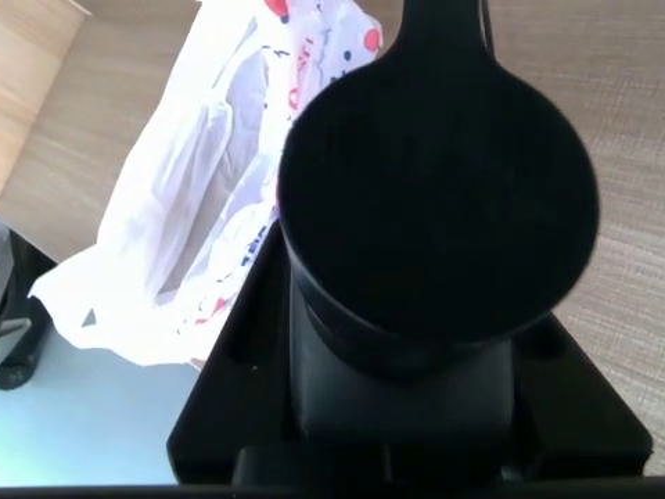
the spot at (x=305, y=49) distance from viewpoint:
347 millimetres
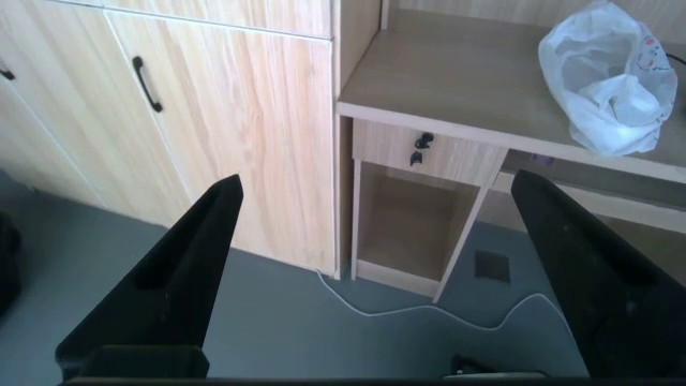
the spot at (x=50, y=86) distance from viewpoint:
802 millimetres
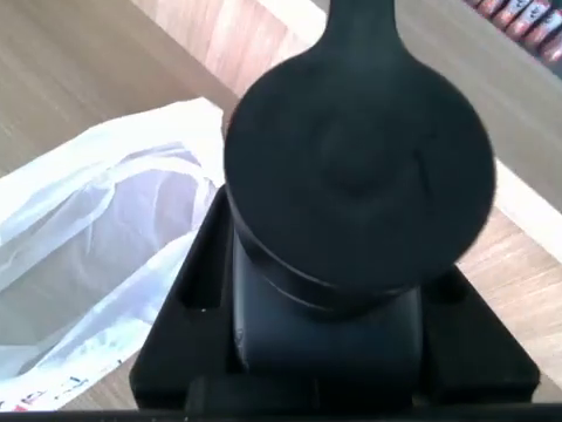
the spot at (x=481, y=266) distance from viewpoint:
395 millimetres
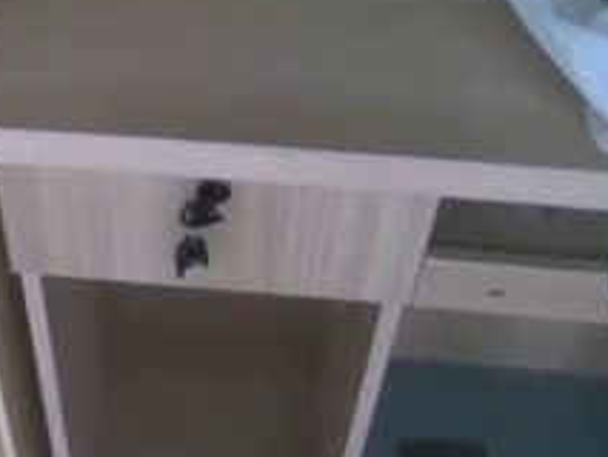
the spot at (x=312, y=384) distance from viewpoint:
1080 millimetres
